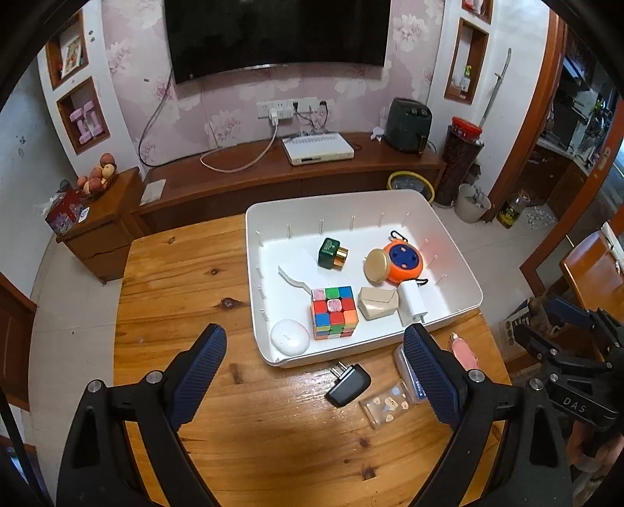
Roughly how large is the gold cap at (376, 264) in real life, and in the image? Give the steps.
Physical span: about 5.2 cm
Edge pixels: (376, 249), (376, 282)
Span in the image = 282 - 249 = 33 px
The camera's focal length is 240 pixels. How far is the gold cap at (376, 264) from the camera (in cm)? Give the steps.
Distance = focal length * physical span / span in the image = 240 * 5.2 / 33 = 37.8 cm
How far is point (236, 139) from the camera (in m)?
1.174
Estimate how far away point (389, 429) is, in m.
0.250
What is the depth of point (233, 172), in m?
1.029
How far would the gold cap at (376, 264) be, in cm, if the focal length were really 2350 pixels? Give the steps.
Distance = focal length * physical span / span in the image = 2350 * 5.2 / 33 = 370.3 cm
